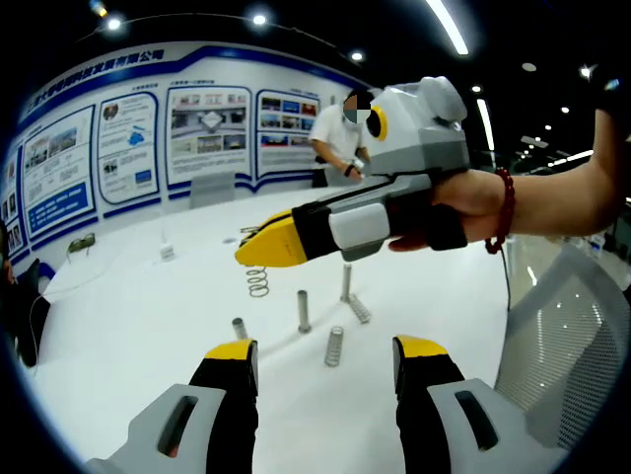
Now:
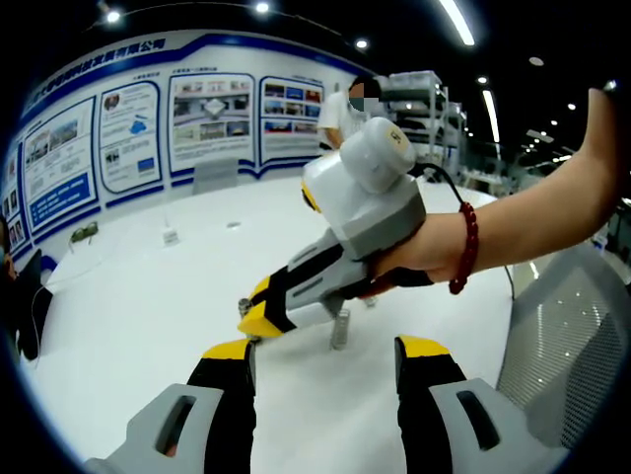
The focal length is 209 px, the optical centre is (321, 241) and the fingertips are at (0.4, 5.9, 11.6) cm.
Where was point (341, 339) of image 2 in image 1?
[335, 356]
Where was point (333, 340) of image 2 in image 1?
[328, 357]
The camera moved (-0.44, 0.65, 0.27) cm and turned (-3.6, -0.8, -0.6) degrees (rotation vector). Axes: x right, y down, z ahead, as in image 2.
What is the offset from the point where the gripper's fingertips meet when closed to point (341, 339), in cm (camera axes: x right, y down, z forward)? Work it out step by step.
In image 1: (335, 356)
Lens distortion: too large to triangulate
Estimated depth ≈ 20.1 cm
Right of the camera ≈ 2.1 cm
Down from the camera ≈ 10.1 cm
From the fingertips = (right, down, depth) − fingertips = (2.1, 10.1, 20.1) − (0.4, 5.9, 11.6) = (1.7, 4.2, 8.5) cm
Is that point where the fingertips would close? no
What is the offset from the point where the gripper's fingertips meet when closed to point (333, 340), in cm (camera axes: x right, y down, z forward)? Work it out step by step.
In image 1: (328, 357)
Lens distortion: too large to triangulate
Estimated depth ≈ 19.9 cm
Right of the camera ≈ 1.3 cm
Down from the camera ≈ 10.1 cm
From the fingertips = (right, down, depth) − fingertips = (1.3, 10.1, 19.9) − (0.4, 5.9, 11.6) = (0.9, 4.2, 8.3) cm
Is that point where the fingertips would close? no
